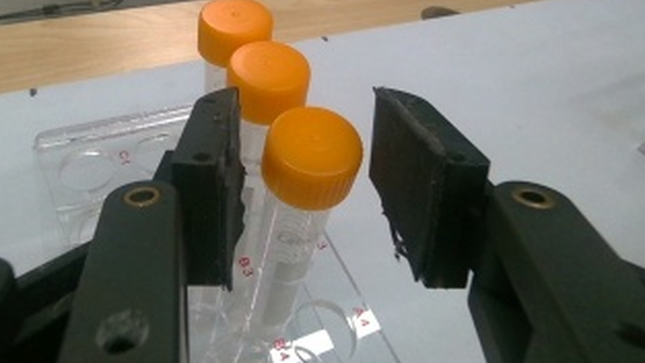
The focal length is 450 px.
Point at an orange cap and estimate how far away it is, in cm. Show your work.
Pixel: (312, 157)
Endpoints: (267, 144), (355, 173)
Apparent size = √((355 - 267)² + (173 - 144)²) = 93 px
True size ≈ 1.9 cm
Distance = focal length × true size / apparent size = 450 × 1.9 / 93 = 9.2 cm
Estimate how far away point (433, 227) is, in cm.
7.8
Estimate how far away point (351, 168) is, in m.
0.09
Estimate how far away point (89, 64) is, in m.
0.31
